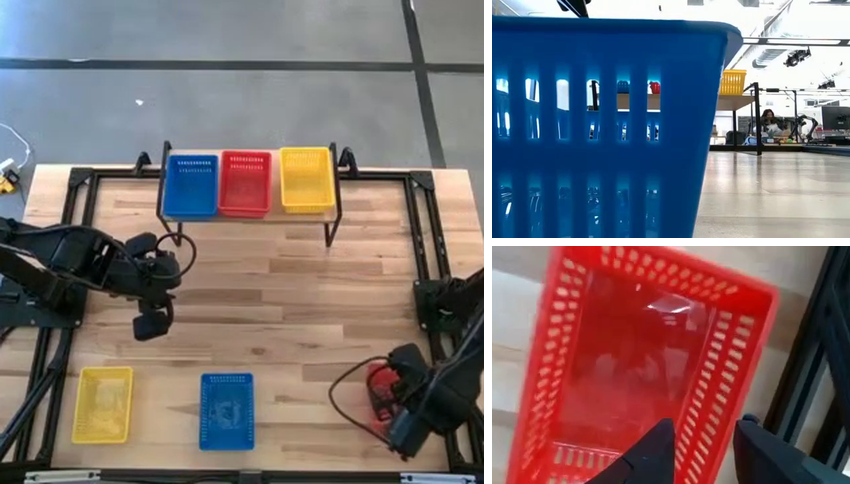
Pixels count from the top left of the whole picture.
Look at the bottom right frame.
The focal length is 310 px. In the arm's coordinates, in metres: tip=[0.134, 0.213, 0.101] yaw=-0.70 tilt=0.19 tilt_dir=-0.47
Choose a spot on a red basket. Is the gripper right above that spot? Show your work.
Red basket: pixel (643, 369)
Going straight down, the gripper lands at: (662, 353)
Error right in the image ≈ -0.014 m
Error up in the image ≈ -0.012 m
Image right, in the arm's axes = (cos(yaw), sin(yaw)) = (cos(-0.70), sin(-0.70)) = (0.765, -0.644)
Image up, in the arm's axes = (-sin(yaw), cos(yaw)) = (0.644, 0.765)
Move = error right × image right + error up × image up = -0.014 × (0.765, -0.644) + (-0.012) × (0.644, 0.765) = (-0.018, 0.000) m
Goal = tip + move = (0.134, 0.213) + (-0.018, 0.000) = (0.116, 0.213) m
Length of the move = √((-0.018)² + 0.000²) = 0.018 m
Lined up (within 0.02 m)? 0.018 < 0.02, so yes
